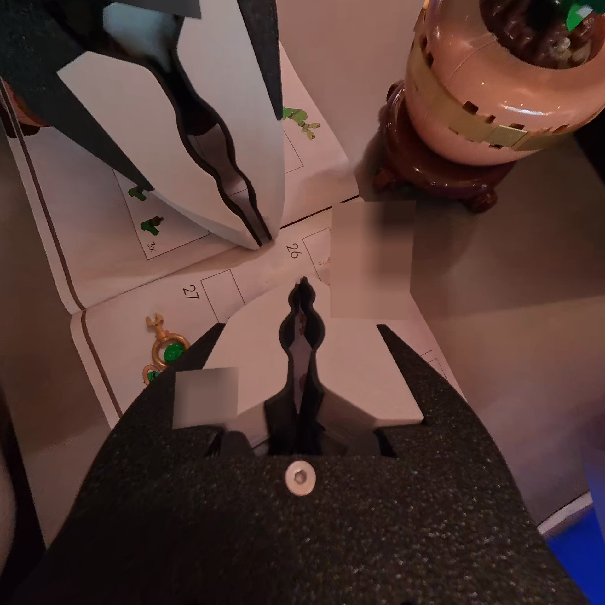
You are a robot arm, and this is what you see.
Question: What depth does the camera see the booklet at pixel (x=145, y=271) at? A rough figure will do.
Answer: Approx. 14 centimeters

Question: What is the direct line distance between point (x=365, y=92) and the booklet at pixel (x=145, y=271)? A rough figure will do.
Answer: Approx. 18 centimeters

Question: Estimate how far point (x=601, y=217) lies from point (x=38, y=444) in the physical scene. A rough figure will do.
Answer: Approx. 35 centimeters

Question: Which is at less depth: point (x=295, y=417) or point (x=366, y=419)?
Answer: Point (x=366, y=419)

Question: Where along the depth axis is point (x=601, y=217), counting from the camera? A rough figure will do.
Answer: Approx. 16 centimeters

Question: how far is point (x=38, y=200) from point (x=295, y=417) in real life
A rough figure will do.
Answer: Approx. 19 centimeters

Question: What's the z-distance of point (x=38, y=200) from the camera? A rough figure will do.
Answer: Approx. 14 centimeters

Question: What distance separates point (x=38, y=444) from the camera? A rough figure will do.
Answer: Approx. 13 centimeters

